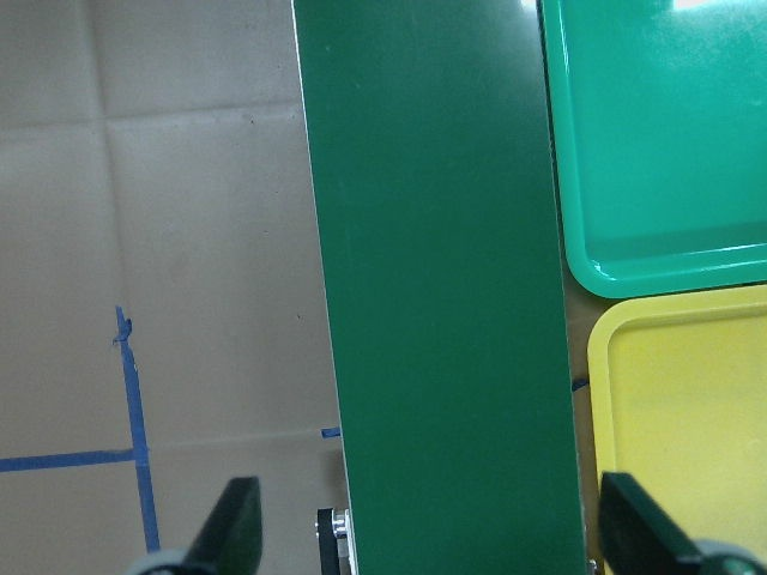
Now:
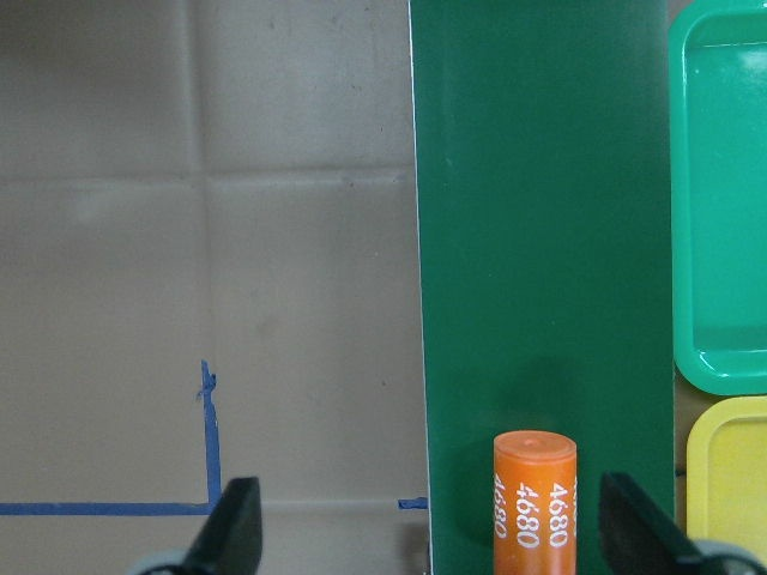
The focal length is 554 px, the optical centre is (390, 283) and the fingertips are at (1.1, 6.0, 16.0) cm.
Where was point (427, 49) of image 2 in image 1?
out of view
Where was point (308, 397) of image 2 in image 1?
[225, 335]
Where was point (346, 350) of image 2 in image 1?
[260, 286]
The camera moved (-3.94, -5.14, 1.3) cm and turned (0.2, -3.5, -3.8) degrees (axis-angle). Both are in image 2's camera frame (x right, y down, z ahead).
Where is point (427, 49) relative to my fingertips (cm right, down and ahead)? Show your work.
In image 1: out of view, so can't triangulate
Depth ≈ 31.9 cm
Right of the camera = (x − centre x) × depth ÷ focal length = (427 − 390) × 31.9 ÷ 554 = 2.1 cm
Down from the camera = (y − centre y) × depth ÷ focal length = (49 − 283) × 31.9 ÷ 554 = -13.5 cm
Offset = (right, down, depth) − fingertips = (2.1, -13.5, 31.9) − (1.1, 6.0, 16.0) = (1.0, -19.5, 15.9) cm
If I closed now, would that point be between the fingertips? no
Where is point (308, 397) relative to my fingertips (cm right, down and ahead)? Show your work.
In image 1: (225, 335)
Lens distortion: small
Corrected for the turn = (225, 335) rotated by (-0.2, 3.5, 3.8) degrees = (258, 326)
Parallax in y = 326 − 397 = -71 px
Pixels from centre = 326 − 283 = 43 px
Depth = (focal length × move down − pixels from centre × move ahead) ÷ parallax = (554 × (-5.14) − 43 × 1.3) ÷ (-71) = (-2847.56 − 55.9) ÷ (-71) = -2903.46 ÷ (-71) = 40.9 cm
Right of the camera = (x − centre x) × depth ÷ focal length = (308 − 390) × 40.9 ÷ 554 = -6.1 cm
Down from the camera = (y − centre y) × depth ÷ focal length = (397 − 283) × 40.9 ÷ 554 = 8.4 cm
Offset = (right, down, depth) − fingertips = (-6.1, 8.4, 40.9) − (1.1, 6.0, 16.0) = (-7.2, 2.4, 24.9) cm
If I closed now, would that point be between the fingertips? no
